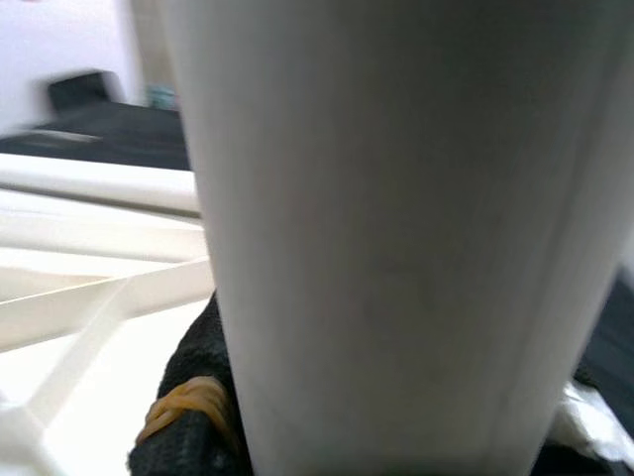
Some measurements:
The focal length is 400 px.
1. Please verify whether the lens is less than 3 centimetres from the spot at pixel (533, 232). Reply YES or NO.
NO
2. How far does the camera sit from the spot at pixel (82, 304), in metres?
0.291 metres
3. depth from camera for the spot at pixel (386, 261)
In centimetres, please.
4.8 centimetres
